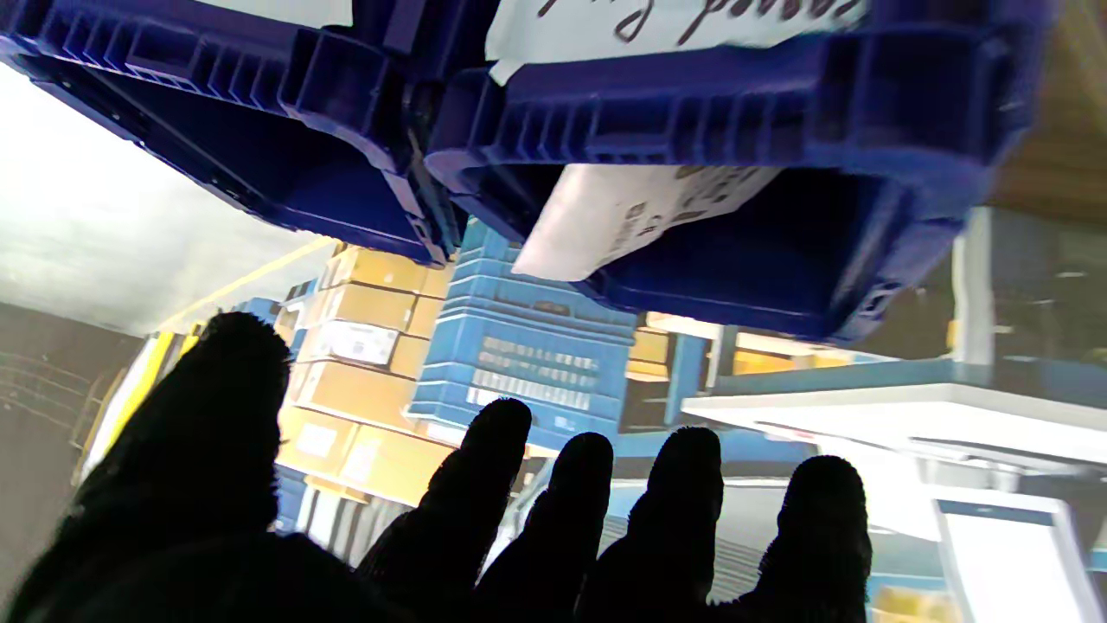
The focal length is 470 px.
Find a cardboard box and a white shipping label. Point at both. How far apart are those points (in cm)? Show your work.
Cardboard box: pixel (393, 459), depth ≈ 45.0 cm
White shipping label: pixel (617, 204), depth ≈ 23.5 cm
Gap in the image plane ≈ 25.7 cm
Depth gap = 45.0 − 23.5 = 21.5 cm
Distance = √(gap in the image plane² + depth gap²) = √(25.7² + 21.5²) = 33.5 cm
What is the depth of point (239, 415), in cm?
6.9
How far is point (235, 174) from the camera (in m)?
0.395
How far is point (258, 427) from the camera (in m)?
0.071
